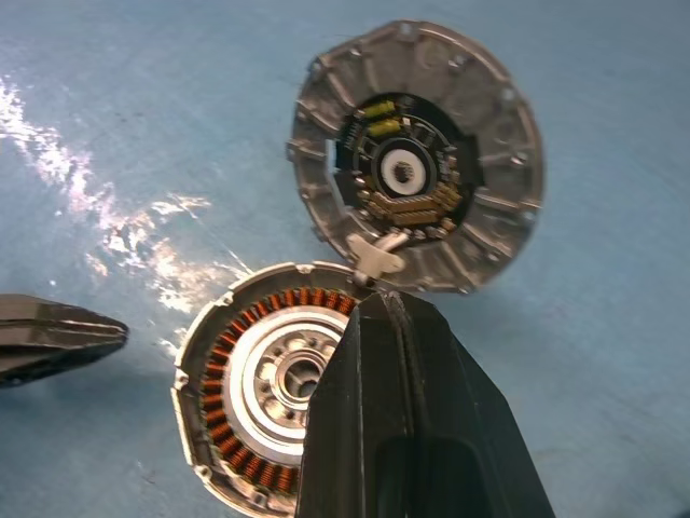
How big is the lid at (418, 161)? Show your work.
Physical size ≈ 9.1 cm
Edges: (365, 34), (473, 290)
Apparent size = √((473 − 365)² + (290 − 34)²) = 278 px
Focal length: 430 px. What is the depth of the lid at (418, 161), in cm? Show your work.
Distance = focal length × physical size / apparent size = 430 × 9.1 / 278 = 14.1 cm
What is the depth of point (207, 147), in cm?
26.6
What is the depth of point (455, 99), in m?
0.127
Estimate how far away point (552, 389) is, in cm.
18.8
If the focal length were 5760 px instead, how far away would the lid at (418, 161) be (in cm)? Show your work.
Distance = focal length × physical size / apparent size = 5760 × 9.1 / 278 = 188.5 cm
